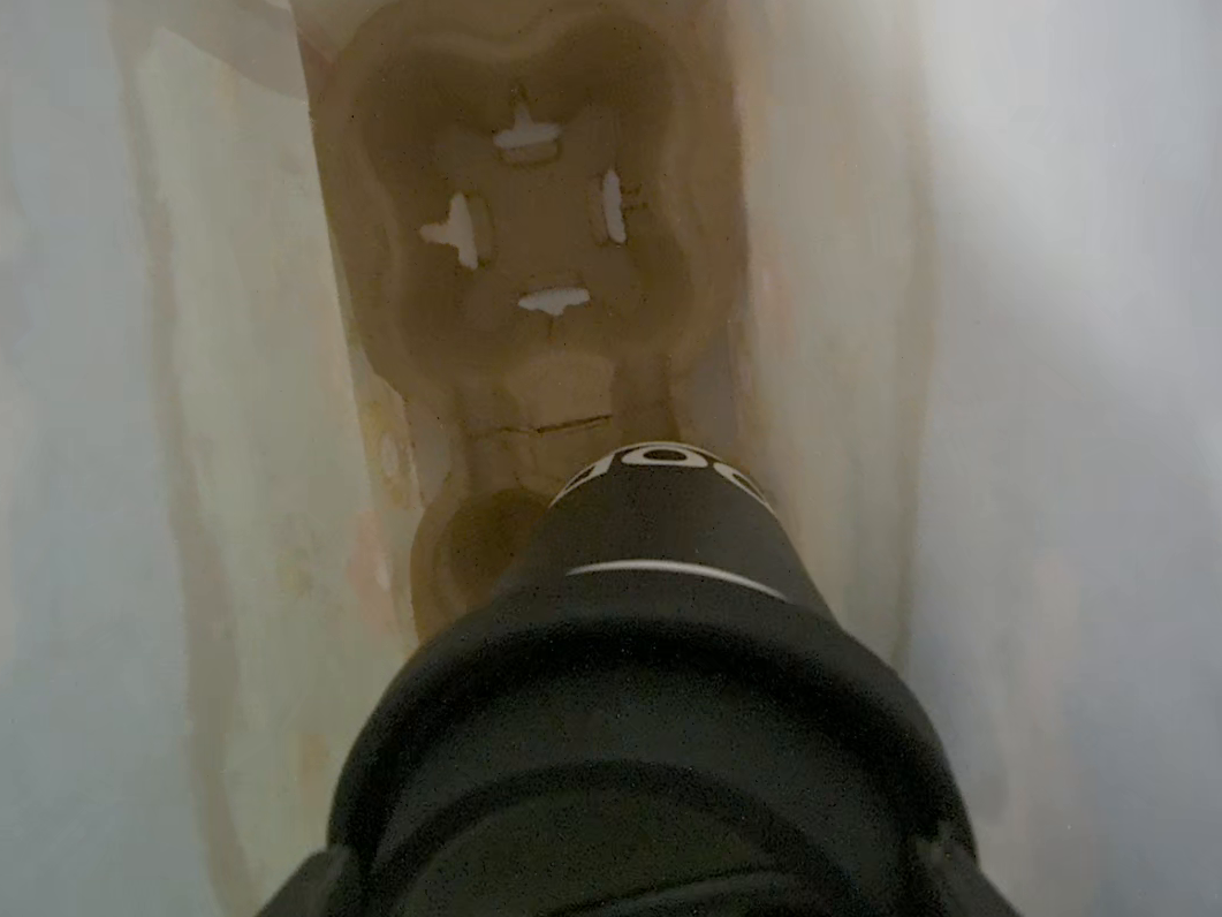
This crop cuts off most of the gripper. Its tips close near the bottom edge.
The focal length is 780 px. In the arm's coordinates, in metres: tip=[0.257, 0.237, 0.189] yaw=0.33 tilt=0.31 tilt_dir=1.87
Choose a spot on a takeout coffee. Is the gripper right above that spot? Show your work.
Takeout coffee: at (646, 720)
Where the gripper would land: (617, 886)
Error right in the image ≈ 0.003 m
Error up in the image ≈ 0.025 m
Image right, in the arm's axes = (cos(yaw), sin(yaw)) = (cos(0.33), sin(0.33)) = (0.946, 0.324)
Image up, in the arm's axes = (-sin(yaw), cos(yaw)) = (-0.324, 0.946)
Move = error right · image right + error up · image up = 0.003 · (0.946, 0.324) + 0.025 · (-0.324, 0.946) = (-0.005, 0.025) m
Target = tip + move = (0.257, 0.237) + (-0.005, 0.025) = (0.252, 0.262) m
Length of the move = √((-0.005)² + 0.025²) = 0.025 m
Lined up (within 0.02 m)? 0.025 ≥ 0.02, so no
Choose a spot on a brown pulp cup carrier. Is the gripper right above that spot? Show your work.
Brown pulp cup carrier: at (528, 216)
Where the gripper would land: (617, 886)
Error right in the image ≈ -0.025 m
Error up in the image ≈ 0.092 m
Image right, in the arm's axes = (cos(yaw), sin(yaw)) = (cos(0.33), sin(0.33)) = (0.946, 0.324)
Image up, in the arm's axes = (-sin(yaw), cos(yaw)) = (-0.324, 0.946)
Move = error right · image right + error up · image up = -0.025 · (0.946, 0.324) + 0.092 · (-0.324, 0.946) = (-0.053, 0.079) m
Target = tip + move = (0.257, 0.237) + (-0.053, 0.079) = (0.204, 0.316) m
Length of the move = √((-0.053)² + 0.079²) = 0.095 m
Lined up (within 0.02 m)? 0.095 ≥ 0.02, so no
